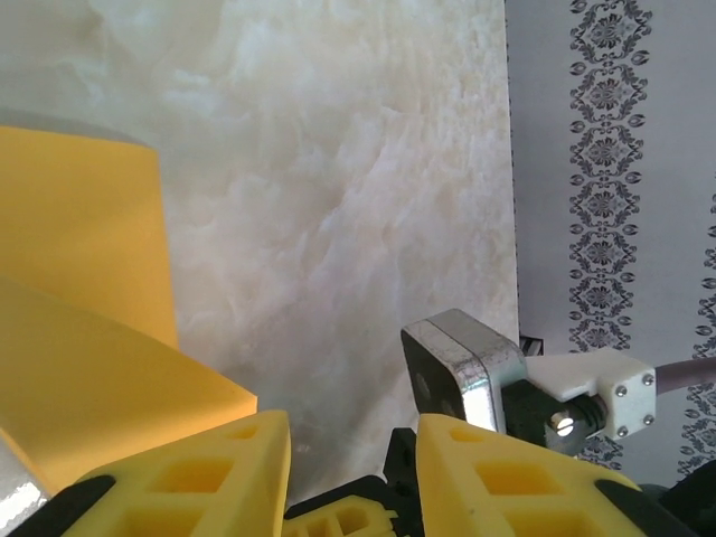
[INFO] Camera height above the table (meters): 0.130
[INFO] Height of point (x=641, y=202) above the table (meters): 0.110
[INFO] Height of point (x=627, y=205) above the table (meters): 0.096
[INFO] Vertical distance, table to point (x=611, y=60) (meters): 0.074
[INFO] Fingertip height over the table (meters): 0.080
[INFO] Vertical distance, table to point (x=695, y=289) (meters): 0.167
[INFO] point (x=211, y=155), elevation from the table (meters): 0.000
